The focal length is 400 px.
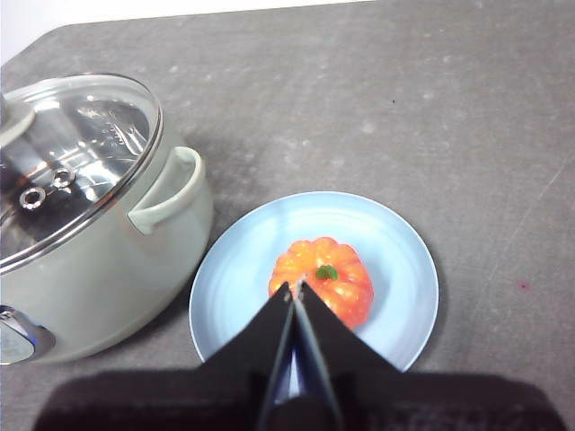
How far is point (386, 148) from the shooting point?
445mm

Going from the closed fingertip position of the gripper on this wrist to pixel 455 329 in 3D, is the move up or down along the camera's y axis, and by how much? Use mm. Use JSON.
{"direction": "down", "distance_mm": 60}

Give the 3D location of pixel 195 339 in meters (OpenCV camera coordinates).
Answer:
(-0.076, 0.097, 0.312)

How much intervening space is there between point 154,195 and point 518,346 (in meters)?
0.28

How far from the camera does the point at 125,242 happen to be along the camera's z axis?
0.933 ft

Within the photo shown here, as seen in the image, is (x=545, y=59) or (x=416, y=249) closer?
(x=416, y=249)

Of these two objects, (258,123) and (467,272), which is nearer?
(467,272)

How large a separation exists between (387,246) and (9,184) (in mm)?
368

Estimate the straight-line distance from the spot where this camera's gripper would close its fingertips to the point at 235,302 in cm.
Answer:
23.1

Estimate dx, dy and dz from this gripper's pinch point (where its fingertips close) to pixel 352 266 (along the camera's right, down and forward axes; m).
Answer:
(0.042, 0.012, 0.160)

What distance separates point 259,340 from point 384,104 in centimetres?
45.3

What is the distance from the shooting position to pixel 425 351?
299 mm

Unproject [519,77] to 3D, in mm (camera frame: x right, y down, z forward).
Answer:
(263, -160, 477)

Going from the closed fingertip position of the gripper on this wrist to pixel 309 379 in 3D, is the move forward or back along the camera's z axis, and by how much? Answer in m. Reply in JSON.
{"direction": "back", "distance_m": 0.038}

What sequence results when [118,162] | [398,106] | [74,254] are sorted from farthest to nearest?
[398,106]
[118,162]
[74,254]

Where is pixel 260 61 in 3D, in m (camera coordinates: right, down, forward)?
(-0.053, -0.236, 0.626)

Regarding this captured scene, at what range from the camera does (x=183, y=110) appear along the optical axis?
22.71 inches

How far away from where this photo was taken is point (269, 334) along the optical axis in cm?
9.3

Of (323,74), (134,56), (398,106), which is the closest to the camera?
(398,106)

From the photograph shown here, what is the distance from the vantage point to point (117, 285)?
11.55 inches

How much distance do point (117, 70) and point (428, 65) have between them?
513 mm

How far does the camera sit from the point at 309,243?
31.2 cm

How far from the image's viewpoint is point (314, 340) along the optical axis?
0.296ft

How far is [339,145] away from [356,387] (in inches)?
16.61

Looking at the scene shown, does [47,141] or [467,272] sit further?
[47,141]

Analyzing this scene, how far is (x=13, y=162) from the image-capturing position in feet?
1.31

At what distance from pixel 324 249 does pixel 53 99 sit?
1.003 feet
